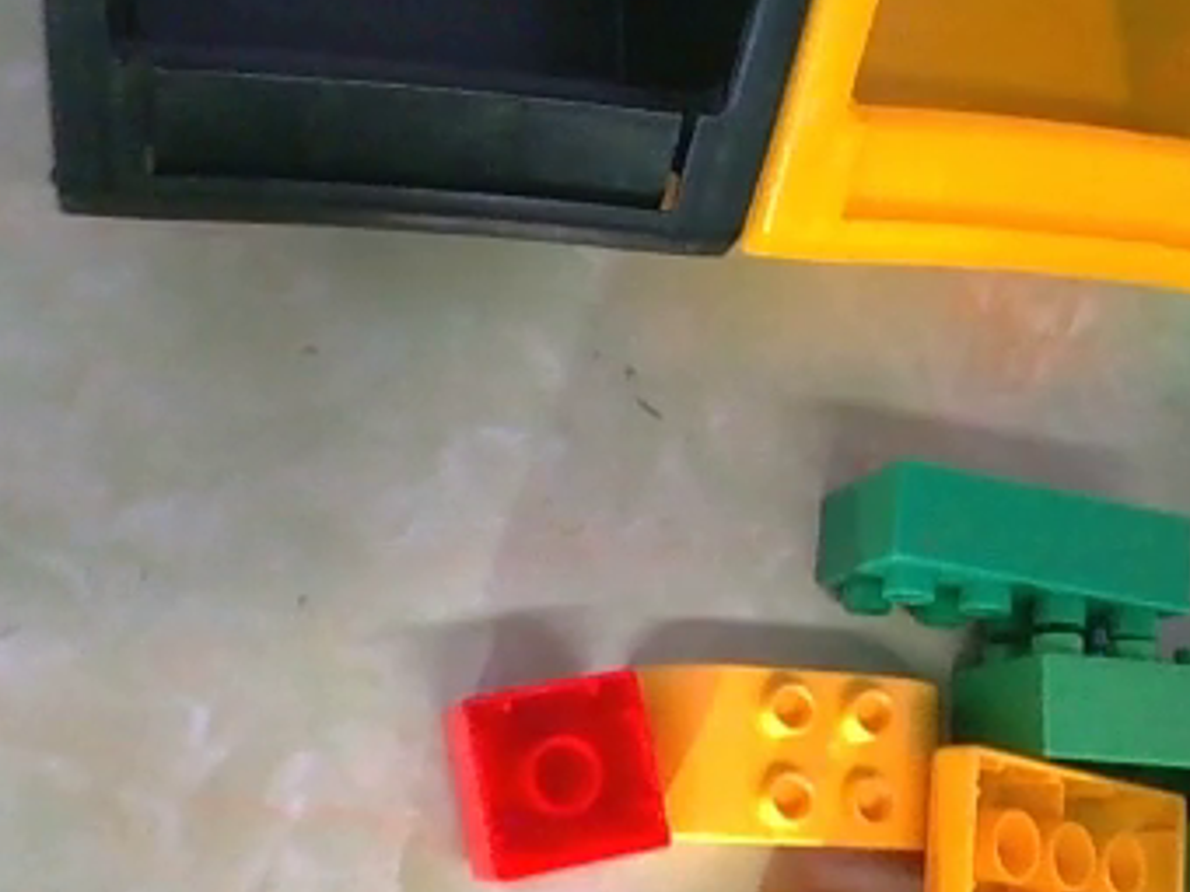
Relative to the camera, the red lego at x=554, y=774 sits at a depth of 23.6 cm.
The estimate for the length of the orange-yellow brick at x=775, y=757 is 5.2 cm.
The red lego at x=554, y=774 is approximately 3.4 cm in width.
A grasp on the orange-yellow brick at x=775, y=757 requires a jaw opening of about 3.1 cm.
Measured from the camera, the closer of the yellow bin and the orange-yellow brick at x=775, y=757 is the orange-yellow brick.
